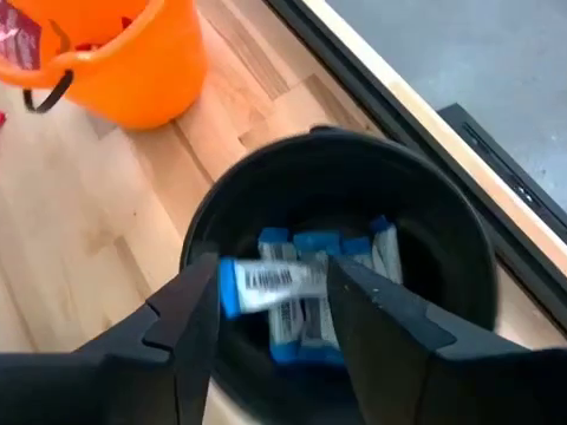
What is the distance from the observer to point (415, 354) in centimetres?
6.7

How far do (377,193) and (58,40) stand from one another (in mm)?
295

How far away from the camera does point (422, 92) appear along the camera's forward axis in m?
1.205

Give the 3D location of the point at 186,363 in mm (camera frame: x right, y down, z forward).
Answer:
(-16, 25, 63)

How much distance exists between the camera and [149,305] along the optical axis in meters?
0.071

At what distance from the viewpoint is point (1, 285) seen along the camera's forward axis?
333 mm

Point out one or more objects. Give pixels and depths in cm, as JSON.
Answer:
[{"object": "blue-and-silver candy", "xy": [279, 283], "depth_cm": 24.1}, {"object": "tabletop", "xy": [62, 224], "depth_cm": 34.0}, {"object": "black basket", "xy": [344, 167], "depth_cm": 22.8}]

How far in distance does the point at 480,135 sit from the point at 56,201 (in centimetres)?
64.5

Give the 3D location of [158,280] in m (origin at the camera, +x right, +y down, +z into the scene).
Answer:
(-0.104, 0.057, 0.313)

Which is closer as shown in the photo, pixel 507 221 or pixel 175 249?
pixel 507 221

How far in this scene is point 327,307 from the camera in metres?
0.262

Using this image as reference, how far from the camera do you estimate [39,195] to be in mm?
351

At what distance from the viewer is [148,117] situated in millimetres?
315

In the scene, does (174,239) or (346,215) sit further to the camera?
(174,239)

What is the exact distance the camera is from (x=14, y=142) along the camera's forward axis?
0.371m

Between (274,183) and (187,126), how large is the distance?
15.5cm

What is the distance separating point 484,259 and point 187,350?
152 mm

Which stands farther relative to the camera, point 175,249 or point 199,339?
point 175,249
